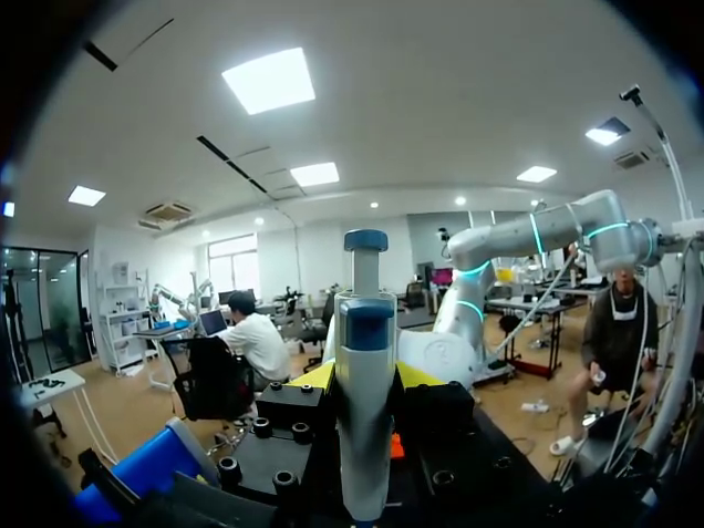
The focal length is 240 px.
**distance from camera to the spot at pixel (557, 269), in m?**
3.89 metres

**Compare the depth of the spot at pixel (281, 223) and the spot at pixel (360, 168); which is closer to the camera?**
The spot at pixel (360, 168)

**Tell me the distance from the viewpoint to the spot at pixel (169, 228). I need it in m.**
3.75 metres

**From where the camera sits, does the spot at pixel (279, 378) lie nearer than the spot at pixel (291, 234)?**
Yes

